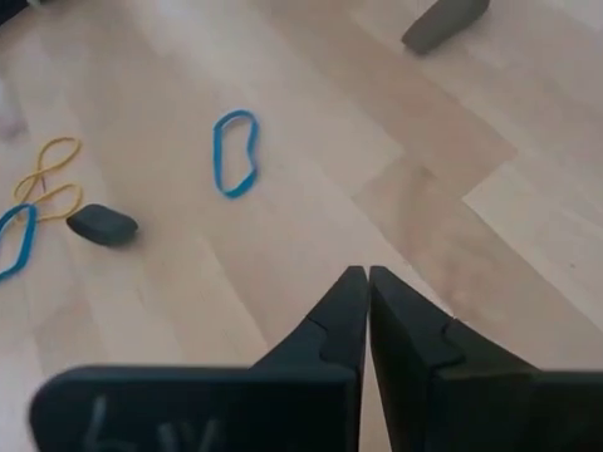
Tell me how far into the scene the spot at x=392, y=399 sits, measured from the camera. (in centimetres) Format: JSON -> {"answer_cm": 8.5}
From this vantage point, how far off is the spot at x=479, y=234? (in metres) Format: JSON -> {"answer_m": 0.221}
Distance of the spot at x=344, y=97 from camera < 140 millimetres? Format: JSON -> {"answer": false}
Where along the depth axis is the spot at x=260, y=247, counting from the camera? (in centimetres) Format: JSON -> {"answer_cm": 26.5}
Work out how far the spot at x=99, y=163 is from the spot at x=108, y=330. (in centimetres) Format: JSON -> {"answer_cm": 14.7}
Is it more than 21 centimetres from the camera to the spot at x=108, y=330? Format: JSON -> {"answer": true}
